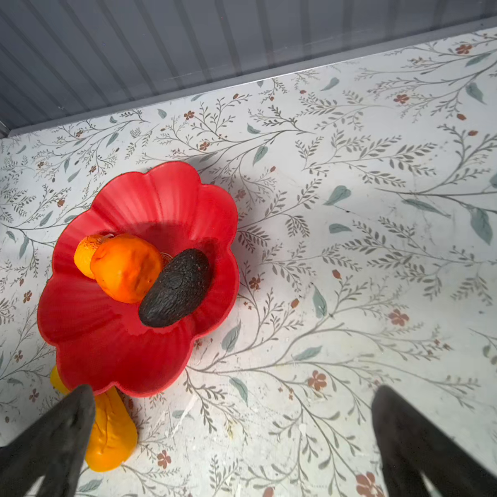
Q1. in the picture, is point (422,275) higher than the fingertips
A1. Yes.

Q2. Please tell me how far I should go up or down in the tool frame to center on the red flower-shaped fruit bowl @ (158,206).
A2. 39 mm down.

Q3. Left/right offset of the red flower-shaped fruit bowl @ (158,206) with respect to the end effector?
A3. 96 mm left.

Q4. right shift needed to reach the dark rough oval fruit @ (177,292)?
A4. No.

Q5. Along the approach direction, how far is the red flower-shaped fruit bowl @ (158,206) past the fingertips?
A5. 291 mm.

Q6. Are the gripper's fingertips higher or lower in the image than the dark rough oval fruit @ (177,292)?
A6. Lower.

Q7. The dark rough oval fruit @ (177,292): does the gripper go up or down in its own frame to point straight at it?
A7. Down.

